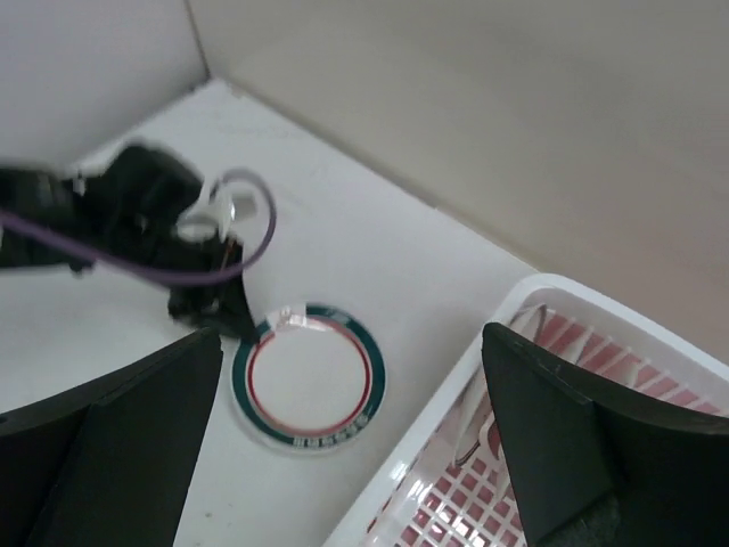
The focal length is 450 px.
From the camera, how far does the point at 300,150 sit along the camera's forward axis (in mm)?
737

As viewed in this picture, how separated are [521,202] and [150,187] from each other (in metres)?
0.43

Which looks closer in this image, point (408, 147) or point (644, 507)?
point (644, 507)

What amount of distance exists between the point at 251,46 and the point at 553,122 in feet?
1.60

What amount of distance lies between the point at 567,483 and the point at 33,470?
0.09 m

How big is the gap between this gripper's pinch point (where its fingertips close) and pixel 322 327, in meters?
0.43

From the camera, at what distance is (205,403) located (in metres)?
0.13

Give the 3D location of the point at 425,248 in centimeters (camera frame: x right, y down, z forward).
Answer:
(8.4, -4.0, 64.5)

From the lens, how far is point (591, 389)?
0.09 meters

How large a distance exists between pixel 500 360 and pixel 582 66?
15.66 inches

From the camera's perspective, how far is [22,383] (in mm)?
520

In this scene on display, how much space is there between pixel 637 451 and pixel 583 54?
0.44 meters

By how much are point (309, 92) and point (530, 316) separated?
477 millimetres

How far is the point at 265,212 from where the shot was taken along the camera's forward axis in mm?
665

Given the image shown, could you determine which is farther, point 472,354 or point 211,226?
point 211,226

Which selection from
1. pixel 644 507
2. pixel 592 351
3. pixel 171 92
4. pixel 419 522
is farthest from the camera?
pixel 171 92

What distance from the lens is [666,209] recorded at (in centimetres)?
46.0

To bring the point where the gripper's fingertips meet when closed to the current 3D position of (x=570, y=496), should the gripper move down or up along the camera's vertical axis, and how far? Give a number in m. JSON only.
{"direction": "down", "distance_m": 0.022}

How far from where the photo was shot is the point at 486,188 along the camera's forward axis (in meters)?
0.60

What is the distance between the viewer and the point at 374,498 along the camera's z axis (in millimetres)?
340

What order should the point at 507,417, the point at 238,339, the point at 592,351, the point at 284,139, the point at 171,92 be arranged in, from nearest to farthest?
the point at 507,417
the point at 592,351
the point at 238,339
the point at 284,139
the point at 171,92

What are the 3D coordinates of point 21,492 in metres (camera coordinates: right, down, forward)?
(-0.050, 0.031, 0.064)

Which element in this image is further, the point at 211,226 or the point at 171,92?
the point at 171,92

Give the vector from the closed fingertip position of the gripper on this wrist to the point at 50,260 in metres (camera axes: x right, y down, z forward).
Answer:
(-0.249, -0.032, 0.209)

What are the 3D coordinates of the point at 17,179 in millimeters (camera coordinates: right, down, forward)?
(-270, -75, 343)

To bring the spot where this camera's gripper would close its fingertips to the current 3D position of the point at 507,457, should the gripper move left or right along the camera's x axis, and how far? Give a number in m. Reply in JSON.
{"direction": "right", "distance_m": 0.044}

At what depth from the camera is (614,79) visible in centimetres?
40.6
